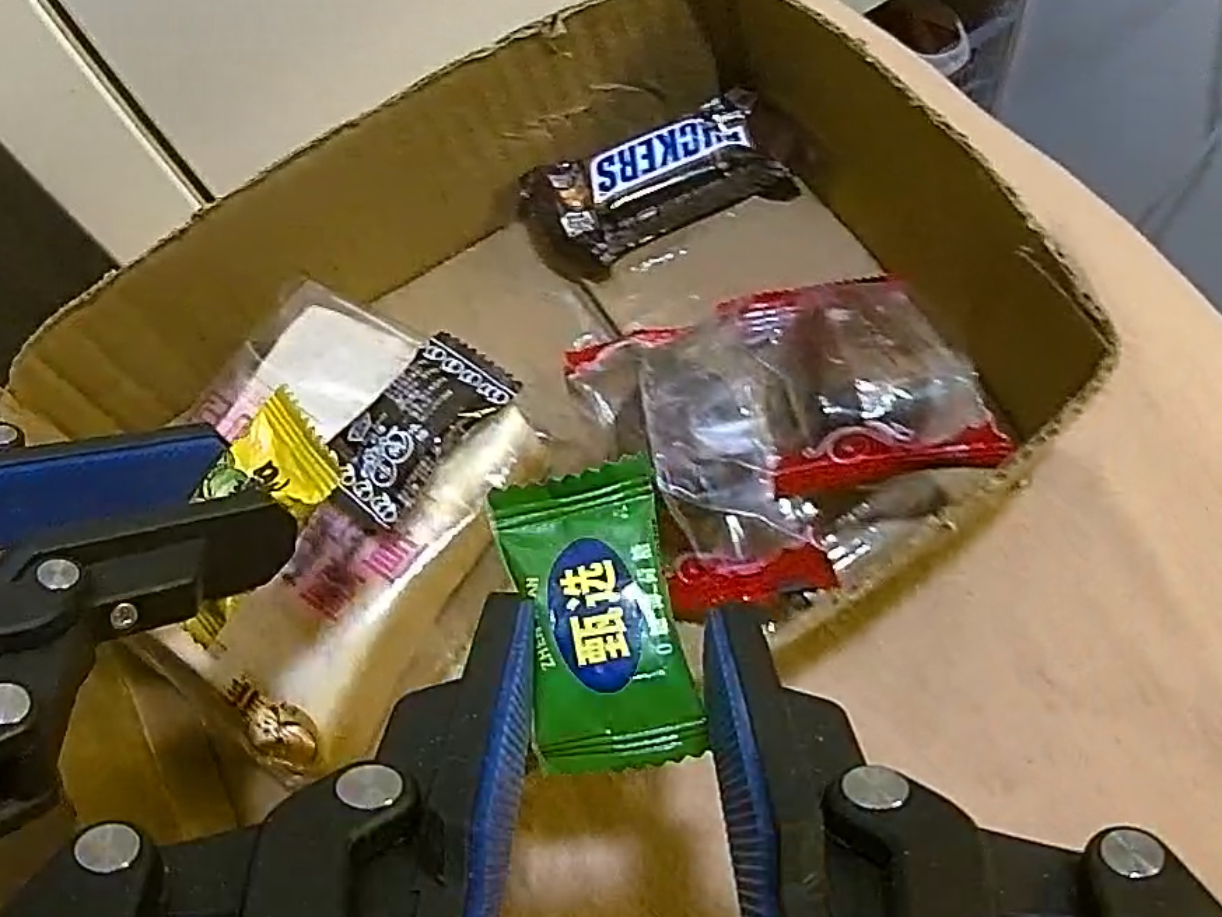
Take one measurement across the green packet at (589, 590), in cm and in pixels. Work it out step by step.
Physical size ~ 4.5 cm
Endpoints: (565, 476), (627, 768)
Size in pixels = sqrt((627 - 565)**2 + (768 - 476)**2) = 299 px
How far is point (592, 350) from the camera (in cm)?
23.8
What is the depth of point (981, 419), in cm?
17.8
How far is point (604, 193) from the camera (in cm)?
24.2
